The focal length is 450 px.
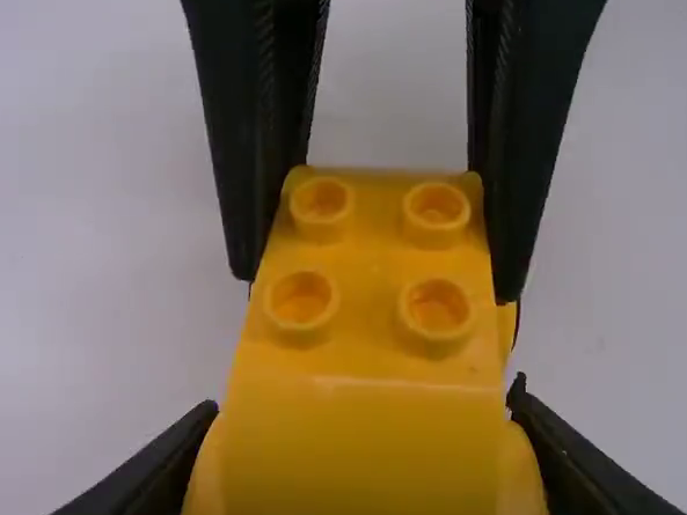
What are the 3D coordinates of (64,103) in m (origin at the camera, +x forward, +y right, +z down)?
(0.193, -0.117, -0.065)

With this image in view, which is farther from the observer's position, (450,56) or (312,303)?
(450,56)

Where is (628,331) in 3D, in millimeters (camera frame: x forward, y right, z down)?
(116, 76, 20)

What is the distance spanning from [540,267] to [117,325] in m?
0.121

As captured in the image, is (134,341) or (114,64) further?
(114,64)

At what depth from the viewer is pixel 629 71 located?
0.188 m

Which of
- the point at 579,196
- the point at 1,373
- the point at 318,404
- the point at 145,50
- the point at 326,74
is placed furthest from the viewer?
the point at 145,50

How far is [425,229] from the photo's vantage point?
0.209 feet

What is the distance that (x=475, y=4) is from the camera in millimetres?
94

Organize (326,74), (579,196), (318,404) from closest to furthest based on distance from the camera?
(318,404) < (579,196) < (326,74)

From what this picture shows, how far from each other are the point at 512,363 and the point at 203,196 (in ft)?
0.363

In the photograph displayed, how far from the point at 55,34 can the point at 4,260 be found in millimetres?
149

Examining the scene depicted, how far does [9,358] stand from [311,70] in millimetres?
109

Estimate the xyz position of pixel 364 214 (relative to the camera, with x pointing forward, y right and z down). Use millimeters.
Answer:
(69, 3, -7)

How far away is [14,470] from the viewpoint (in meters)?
0.105

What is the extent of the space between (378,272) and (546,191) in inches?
1.00

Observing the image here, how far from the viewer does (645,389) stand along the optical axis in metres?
0.107

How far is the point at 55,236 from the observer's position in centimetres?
14.8

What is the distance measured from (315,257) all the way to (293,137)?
0.104 feet

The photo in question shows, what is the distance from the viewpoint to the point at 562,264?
0.130 m

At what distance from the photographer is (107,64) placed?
0.211 meters

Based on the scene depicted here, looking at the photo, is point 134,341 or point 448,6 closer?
point 134,341

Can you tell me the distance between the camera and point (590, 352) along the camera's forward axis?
0.113m
